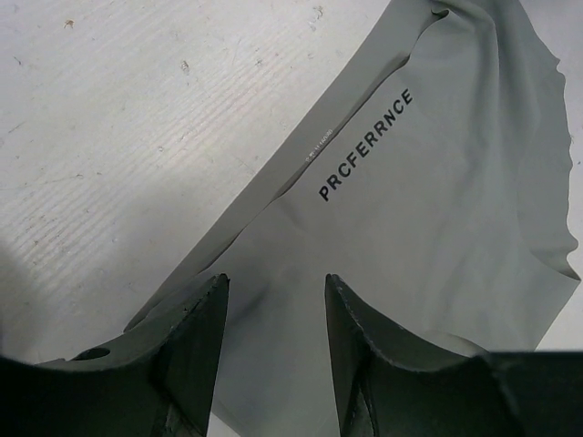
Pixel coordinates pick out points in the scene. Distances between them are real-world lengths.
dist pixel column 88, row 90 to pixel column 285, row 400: 17.6 centimetres
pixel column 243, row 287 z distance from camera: 17.7 centimetres
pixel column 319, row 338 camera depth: 19.5 centimetres
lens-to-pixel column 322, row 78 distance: 18.3 centimetres
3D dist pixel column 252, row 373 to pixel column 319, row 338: 4.0 centimetres
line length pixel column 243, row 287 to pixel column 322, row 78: 11.4 centimetres
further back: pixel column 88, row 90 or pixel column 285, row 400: Pixel column 285, row 400
